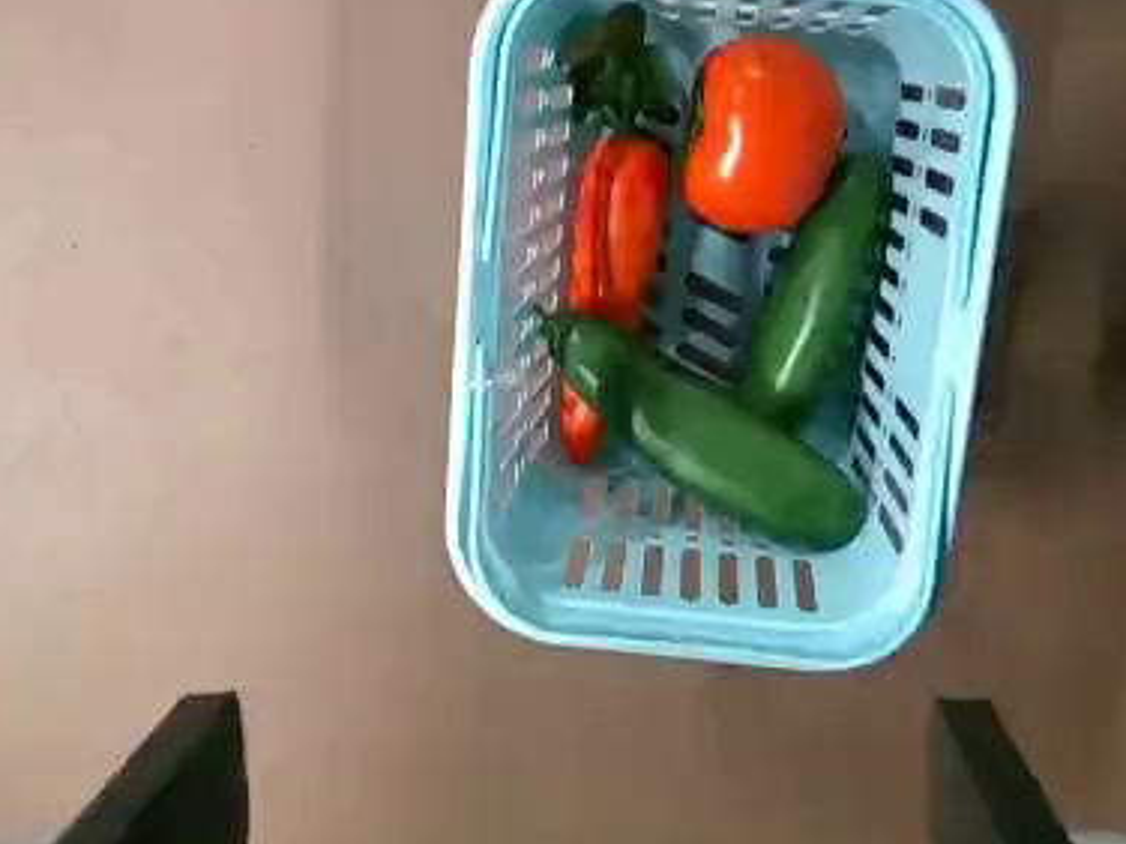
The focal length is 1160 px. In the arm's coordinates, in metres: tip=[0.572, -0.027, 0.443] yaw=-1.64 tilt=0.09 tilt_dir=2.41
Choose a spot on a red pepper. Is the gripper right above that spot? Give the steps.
Red pepper: pixel (615, 240)
Where the gripper would land: (692, 249)
Gap right in the picture ≈ -0.036 m
Gap up in the picture ≈ 0.011 m
Picture right, in the arm's axes = (cos(yaw), sin(yaw)) = (cos(-1.64), sin(-1.64)) = (-0.069, -0.998)
Picture up, in the arm's axes = (-sin(yaw), cos(yaw)) = (0.998, -0.069)
Move = gap right × picture right + gap up × picture up = -0.036 × (-0.069, -0.998) + 0.011 × (0.998, -0.069) = (0.013, 0.035) m
New position = tip + move = (0.572, -0.027) + (0.013, 0.035) = (0.585, 0.008) m
Distance to move = √(0.013² + 0.035²) = 0.037 m
Lined up (within 0.02 m)? 0.037 ≥ 0.02, so no
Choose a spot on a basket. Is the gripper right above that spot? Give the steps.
Basket: pixel (501, 507)
Where the gripper would land: (692, 249)
Gap right in the picture ≈ -0.079 m
Gap up in the picture ≈ -0.095 m
Picture right, in the arm's axes = (cos(yaw), sin(yaw)) = (cos(-1.64), sin(-1.64)) = (-0.069, -0.998)
Picture up, in the arm's axes = (-sin(yaw), cos(yaw)) = (0.998, -0.069)
Move = gap right × picture right + gap up × picture up = -0.079 × (-0.069, -0.998) + (-0.095) × (0.998, -0.069) = (-0.089, 0.085) m
New position = tip + move = (0.572, -0.027) + (-0.089, 0.085) = (0.483, 0.058) m
Distance to move = √((-0.089)² + 0.085²) = 0.123 m
Lined up (within 0.02 m)? 0.123 ≥ 0.02, so no
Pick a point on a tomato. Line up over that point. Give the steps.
Tomato: pixel (762, 133)
Where the gripper would land: (692, 249)
Gap right in the picture ≈ 0.032 m
Gap up in the picture ≈ 0.061 m
Picture right, in the arm's axes = (cos(yaw), sin(yaw)) = (cos(-1.64), sin(-1.64)) = (-0.069, -0.998)
Picture up, in the arm's axes = (-sin(yaw), cos(yaw)) = (0.998, -0.069)
Move = gap right × picture right + gap up × picture up = 0.032 × (-0.069, -0.998) + 0.061 × (0.998, -0.069) = (0.059, -0.036) m
New position = tip + move = (0.572, -0.027) + (0.059, -0.036) = (0.631, -0.063) m
Distance to move = √(0.059² + (-0.036)²) = 0.069 m
Lined up to begin with (within 0.02 m)? 0.069 ≥ 0.02, so no
